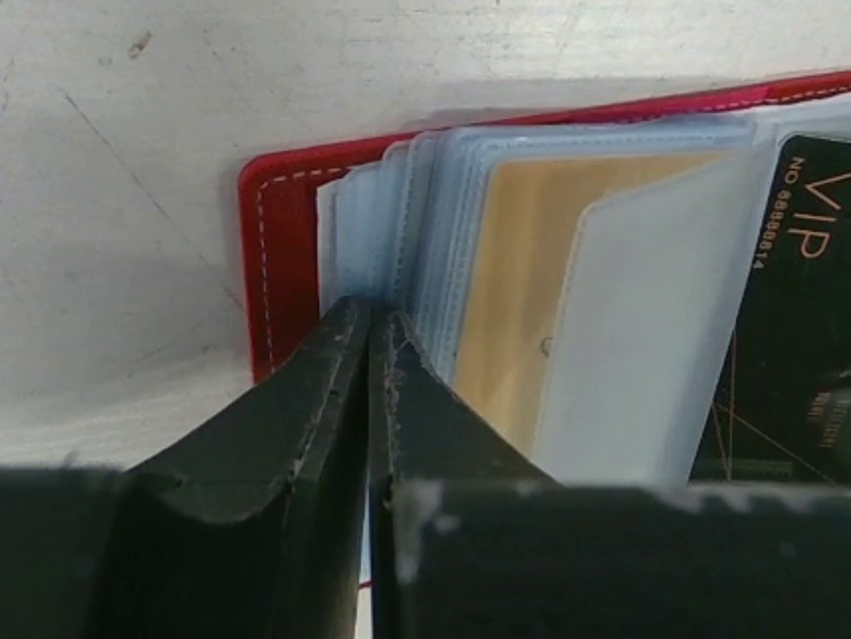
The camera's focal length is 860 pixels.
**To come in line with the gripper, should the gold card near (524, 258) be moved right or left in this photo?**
Left

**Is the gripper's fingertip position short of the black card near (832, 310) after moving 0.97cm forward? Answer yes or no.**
Yes

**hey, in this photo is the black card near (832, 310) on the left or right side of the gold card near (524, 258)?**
Right

